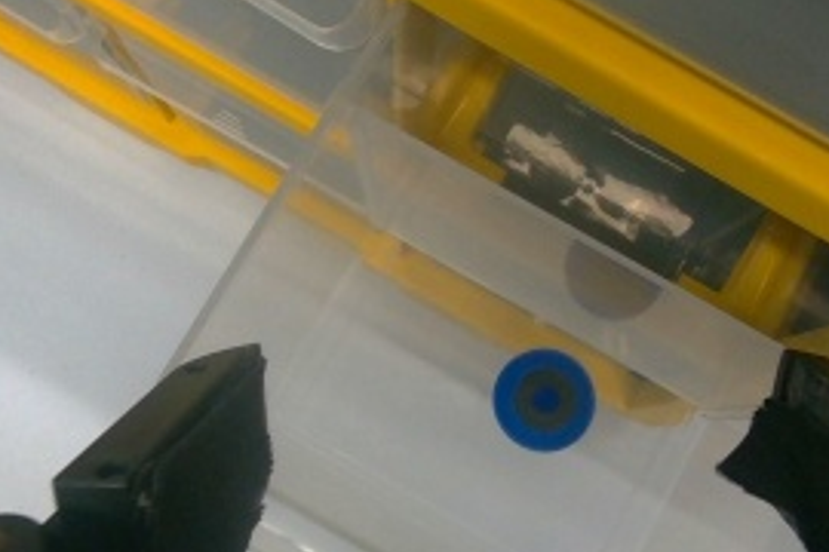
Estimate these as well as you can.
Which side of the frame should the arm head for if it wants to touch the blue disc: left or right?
right
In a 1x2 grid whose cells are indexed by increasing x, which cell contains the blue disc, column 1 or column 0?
column 1
